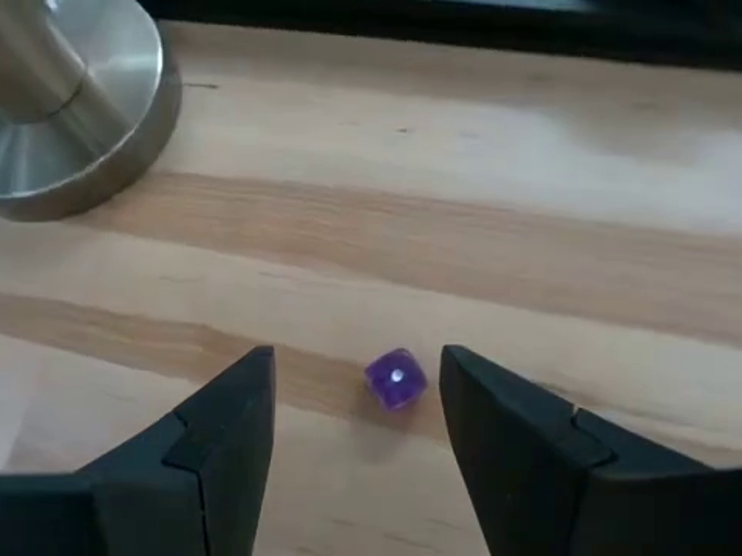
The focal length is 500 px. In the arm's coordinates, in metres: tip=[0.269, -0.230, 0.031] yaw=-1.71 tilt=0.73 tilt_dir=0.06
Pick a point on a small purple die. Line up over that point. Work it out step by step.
Small purple die: at (394, 376)
Spot straight below the gripper: (378, 386)
Gap right in the image ≈ 0.005 m
Gap up in the image ≈ 0.003 m
Image right, in the arm's axes = (cos(yaw), sin(yaw)) = (cos(-1.71), sin(-1.71)) = (-0.139, -0.990)
Image up, in the arm's axes = (-sin(yaw), cos(yaw)) = (0.990, -0.139)
Move = gap right × image right + gap up × image up = 0.005 × (-0.139, -0.990) + 0.003 × (0.990, -0.139) = (0.002, -0.005) m
New position = tip + move = (0.269, -0.230) + (0.002, -0.005) = (0.271, -0.235) m
Distance to move = √(0.002² + (-0.005)²) = 0.005 m
Lined up before moving (within 0.02 m)? 0.005 < 0.02, so yes
